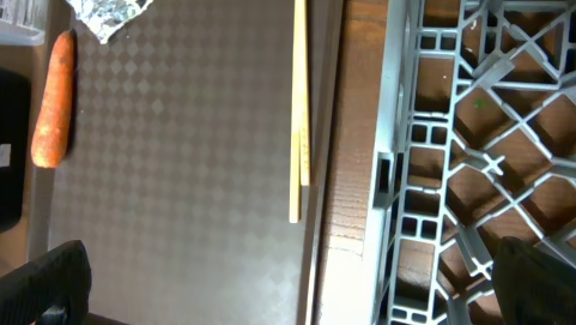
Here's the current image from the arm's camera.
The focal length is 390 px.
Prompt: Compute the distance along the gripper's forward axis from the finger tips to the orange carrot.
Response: 266 mm

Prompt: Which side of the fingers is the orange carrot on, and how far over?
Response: 234 mm to the left

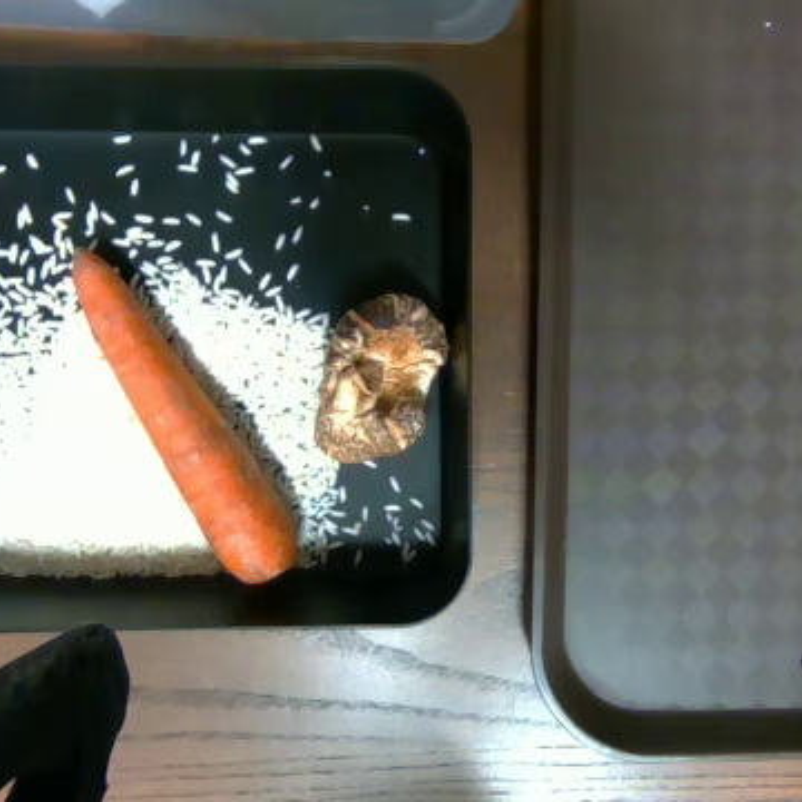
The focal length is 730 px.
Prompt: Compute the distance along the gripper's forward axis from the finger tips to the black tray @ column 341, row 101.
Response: 212 mm

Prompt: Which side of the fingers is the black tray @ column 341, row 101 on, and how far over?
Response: 46 mm to the left

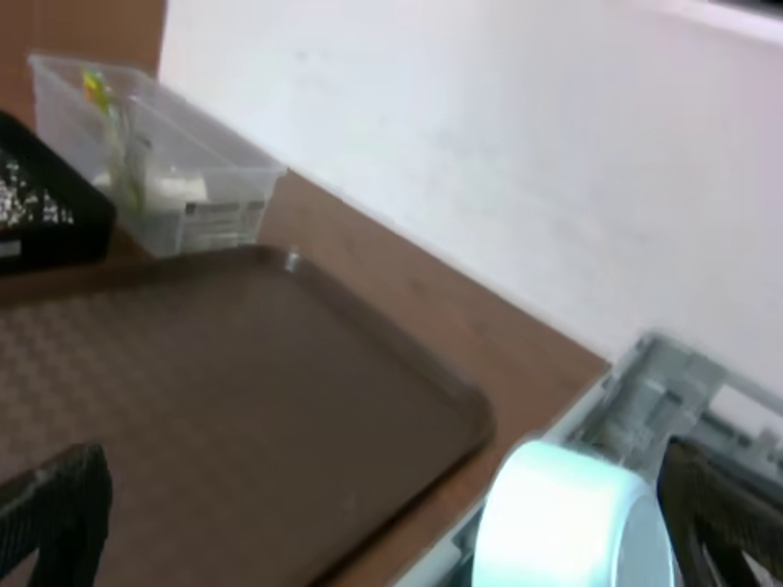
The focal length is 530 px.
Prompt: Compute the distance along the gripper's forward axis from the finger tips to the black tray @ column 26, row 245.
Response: 304 mm

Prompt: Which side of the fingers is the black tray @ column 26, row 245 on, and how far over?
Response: 278 mm to the left

